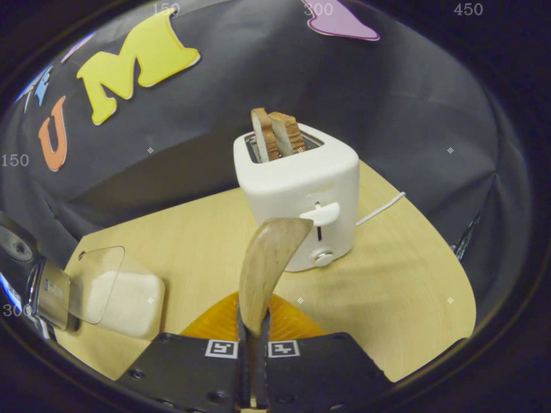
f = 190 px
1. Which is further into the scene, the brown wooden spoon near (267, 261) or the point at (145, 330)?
The point at (145, 330)
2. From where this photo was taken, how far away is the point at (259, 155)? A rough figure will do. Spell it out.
Twenty-seven centimetres
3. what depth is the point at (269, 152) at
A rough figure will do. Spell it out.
Twenty-two centimetres
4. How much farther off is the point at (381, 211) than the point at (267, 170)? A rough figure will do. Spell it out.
Twelve centimetres
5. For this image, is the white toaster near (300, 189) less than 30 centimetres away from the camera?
Yes
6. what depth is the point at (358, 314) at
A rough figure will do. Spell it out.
Seventeen centimetres
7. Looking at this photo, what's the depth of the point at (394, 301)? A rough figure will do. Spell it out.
Seventeen centimetres
